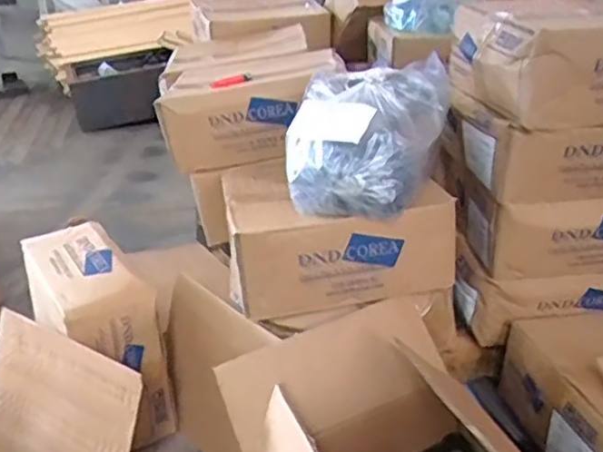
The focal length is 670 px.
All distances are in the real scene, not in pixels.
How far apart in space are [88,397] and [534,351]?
0.660m

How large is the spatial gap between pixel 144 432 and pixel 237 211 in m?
0.399

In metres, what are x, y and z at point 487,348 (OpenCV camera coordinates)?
(0.314, 0.207, 1.116)

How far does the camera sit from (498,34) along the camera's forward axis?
3.363 ft

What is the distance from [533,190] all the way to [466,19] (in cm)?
34.3

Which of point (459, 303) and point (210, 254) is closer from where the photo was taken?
point (459, 303)

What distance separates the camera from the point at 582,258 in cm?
101.5

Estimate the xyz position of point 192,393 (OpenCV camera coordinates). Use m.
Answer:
(-0.182, 0.280, 1.126)

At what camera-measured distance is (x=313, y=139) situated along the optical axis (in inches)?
37.49

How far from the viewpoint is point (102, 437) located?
96.4 cm

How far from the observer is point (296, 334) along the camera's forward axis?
100.5cm

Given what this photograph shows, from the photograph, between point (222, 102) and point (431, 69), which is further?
point (222, 102)

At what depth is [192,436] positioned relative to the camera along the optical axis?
3.675 ft

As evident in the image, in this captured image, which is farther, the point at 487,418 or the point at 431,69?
the point at 431,69

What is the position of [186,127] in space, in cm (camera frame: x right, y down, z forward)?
(-20.6, -17.7, 121.1)

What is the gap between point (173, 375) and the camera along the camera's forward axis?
3.841 ft

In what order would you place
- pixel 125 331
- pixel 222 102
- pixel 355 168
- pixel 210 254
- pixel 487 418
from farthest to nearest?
pixel 210 254
pixel 222 102
pixel 125 331
pixel 355 168
pixel 487 418

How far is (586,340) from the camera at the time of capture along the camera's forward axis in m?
1.074

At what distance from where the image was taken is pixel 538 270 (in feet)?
3.386

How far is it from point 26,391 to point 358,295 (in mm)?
531

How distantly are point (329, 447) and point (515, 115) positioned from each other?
21.75 inches

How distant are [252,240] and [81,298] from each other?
0.299m

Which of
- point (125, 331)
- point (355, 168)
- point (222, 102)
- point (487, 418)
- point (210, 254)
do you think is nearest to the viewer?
point (487, 418)
